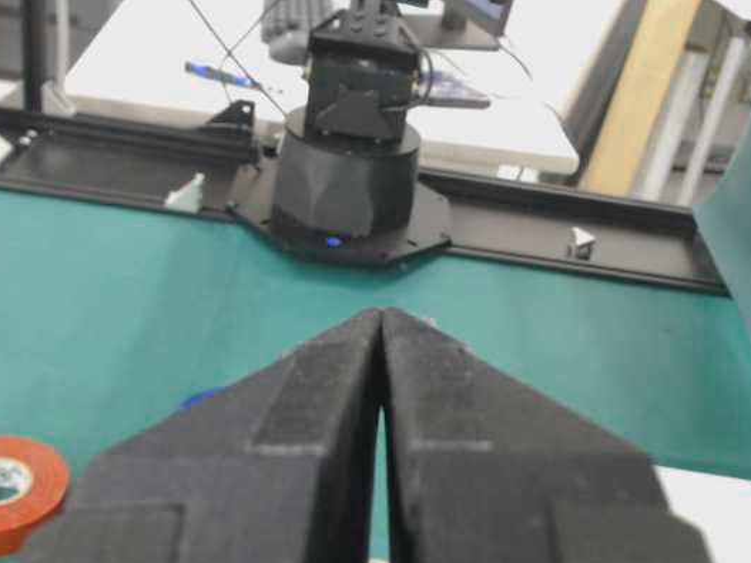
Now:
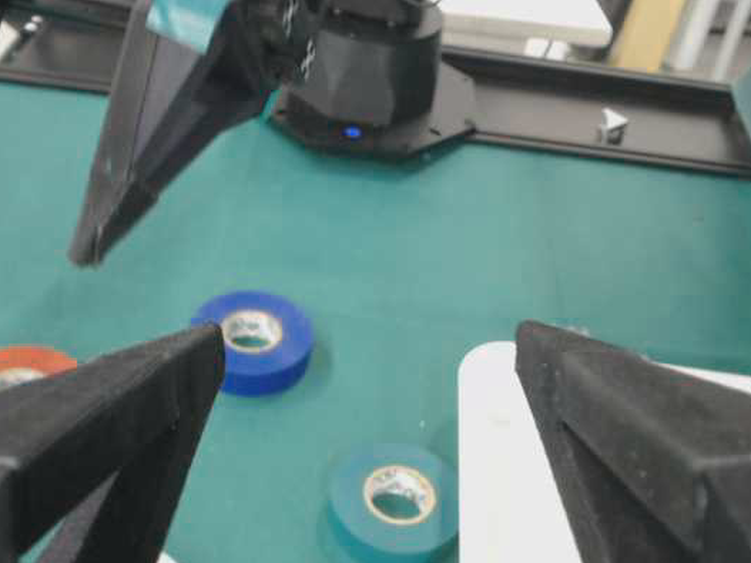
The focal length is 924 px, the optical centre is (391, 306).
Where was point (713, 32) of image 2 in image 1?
[675, 169]
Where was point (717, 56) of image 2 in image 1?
[680, 191]
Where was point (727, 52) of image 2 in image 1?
[689, 187]
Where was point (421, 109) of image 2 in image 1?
[398, 222]
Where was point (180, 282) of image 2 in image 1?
[162, 379]
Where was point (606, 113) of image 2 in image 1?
[575, 231]
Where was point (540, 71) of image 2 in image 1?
[513, 192]
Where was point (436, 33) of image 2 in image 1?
[414, 151]
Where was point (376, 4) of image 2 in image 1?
[358, 124]
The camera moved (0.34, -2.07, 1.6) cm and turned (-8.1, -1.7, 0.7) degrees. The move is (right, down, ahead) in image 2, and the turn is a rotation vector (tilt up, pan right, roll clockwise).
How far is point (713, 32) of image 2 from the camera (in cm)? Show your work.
Match in image 1: (675, 169)
Lens distortion: small
Without the rotation = (675, 169) rotated by (8.1, 1.7, -0.7) degrees = (712, 26)
Shift in y = 26 − 32 = -6 px, too small to triangulate
Estimated depth ≈ 268.0 cm
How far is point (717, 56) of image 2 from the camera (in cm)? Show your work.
Match in image 1: (680, 191)
Lens distortion: small
Without the rotation = (680, 191) rotated by (8.1, 1.7, -0.7) degrees = (717, 49)
Shift in y = 49 − 56 = -7 px, too small to triangulate
Estimated depth ≈ 259.2 cm
